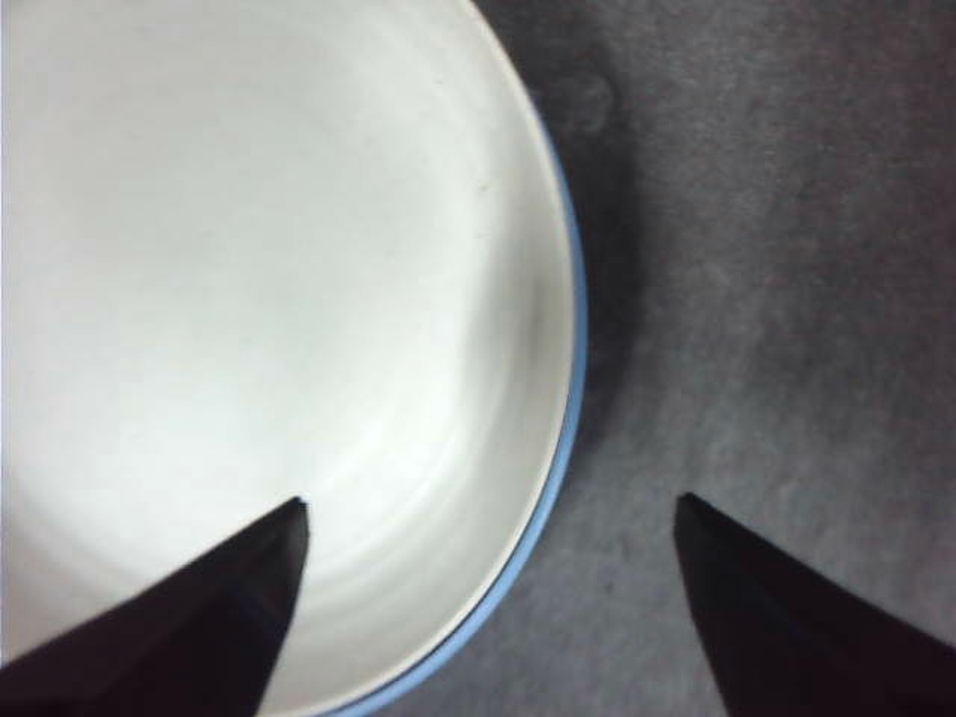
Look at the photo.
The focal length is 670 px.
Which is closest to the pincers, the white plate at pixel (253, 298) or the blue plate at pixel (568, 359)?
The blue plate.
